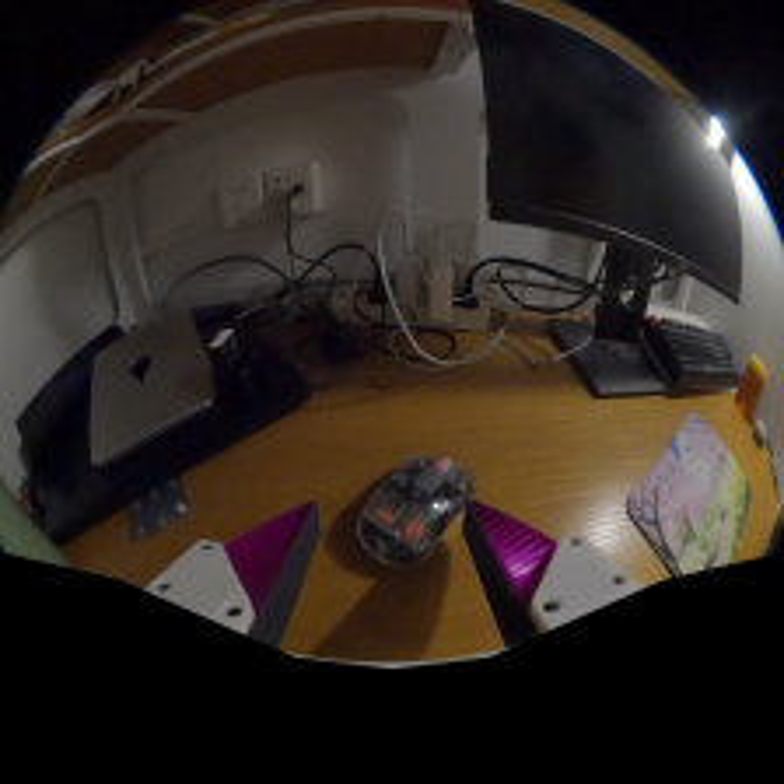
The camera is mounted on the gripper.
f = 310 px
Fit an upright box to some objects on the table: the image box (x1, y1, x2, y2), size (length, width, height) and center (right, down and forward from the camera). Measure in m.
- transparent computer mouse: [357, 455, 476, 567], [0.083, 0.052, 0.033], [0.017, 0.083, 0.202] m

